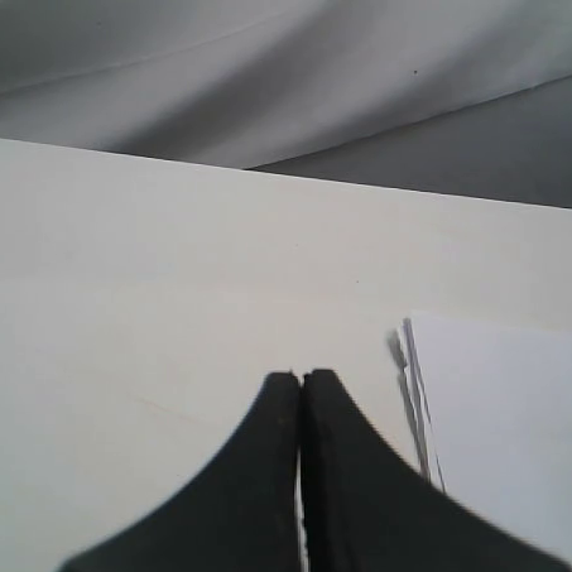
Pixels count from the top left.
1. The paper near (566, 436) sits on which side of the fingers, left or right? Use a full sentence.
To line up with the paper near (566, 436), the gripper must shift right.
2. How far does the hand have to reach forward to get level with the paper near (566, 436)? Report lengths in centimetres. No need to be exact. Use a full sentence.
Along where the gripper points, the separation between its tips and the paper near (566, 436) is 22 cm.
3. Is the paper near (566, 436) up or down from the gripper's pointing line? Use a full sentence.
To aim directly at the paper near (566, 436), the end effector must shift, in its own frame, down.
